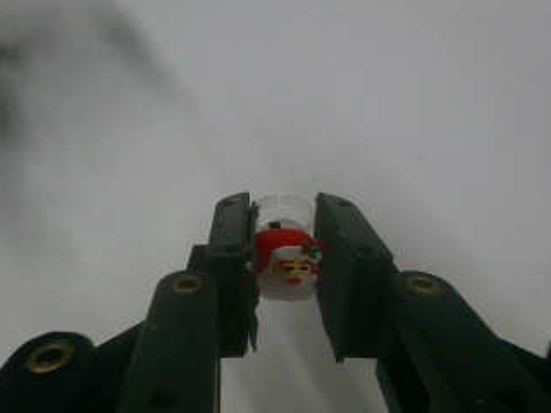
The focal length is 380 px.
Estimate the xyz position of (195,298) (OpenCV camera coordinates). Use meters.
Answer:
(-0.014, 0.016, 0.065)

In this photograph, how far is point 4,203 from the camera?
0.541ft

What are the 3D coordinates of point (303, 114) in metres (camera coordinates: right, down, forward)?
(0.014, -0.048, 0.196)

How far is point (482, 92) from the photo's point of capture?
20.6 cm

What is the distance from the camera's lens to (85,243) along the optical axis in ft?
0.516

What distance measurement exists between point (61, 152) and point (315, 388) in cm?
15.9

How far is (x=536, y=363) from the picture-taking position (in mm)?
64

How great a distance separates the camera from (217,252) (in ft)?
0.246

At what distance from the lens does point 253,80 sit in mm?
207

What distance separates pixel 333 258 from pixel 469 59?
190 mm

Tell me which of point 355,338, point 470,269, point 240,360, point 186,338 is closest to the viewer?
point 186,338

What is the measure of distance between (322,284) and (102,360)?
0.167ft

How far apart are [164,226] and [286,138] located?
0.074m

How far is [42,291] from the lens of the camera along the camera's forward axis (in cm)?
14.7

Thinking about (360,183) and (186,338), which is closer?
(186,338)

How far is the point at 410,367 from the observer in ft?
0.218

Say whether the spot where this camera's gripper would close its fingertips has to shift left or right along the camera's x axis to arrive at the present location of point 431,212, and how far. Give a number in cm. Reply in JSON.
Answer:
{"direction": "right", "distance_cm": 6.9}

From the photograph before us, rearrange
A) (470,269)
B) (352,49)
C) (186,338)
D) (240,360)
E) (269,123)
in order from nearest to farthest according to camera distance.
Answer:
1. (186,338)
2. (240,360)
3. (470,269)
4. (269,123)
5. (352,49)

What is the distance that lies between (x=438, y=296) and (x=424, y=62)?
0.185 m

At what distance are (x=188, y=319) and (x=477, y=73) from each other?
21.8 centimetres

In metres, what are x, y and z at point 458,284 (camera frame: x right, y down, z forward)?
(0.073, 0.031, 0.155)

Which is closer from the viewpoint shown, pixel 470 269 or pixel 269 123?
pixel 470 269

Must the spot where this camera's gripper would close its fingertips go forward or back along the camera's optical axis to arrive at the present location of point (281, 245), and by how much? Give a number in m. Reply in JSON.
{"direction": "back", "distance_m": 0.031}

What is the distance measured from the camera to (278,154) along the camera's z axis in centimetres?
18.3

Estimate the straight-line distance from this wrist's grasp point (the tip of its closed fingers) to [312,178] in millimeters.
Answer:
70

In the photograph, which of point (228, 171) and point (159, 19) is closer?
point (228, 171)

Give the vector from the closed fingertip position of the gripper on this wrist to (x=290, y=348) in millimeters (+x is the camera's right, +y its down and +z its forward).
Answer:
(6, 47, 28)
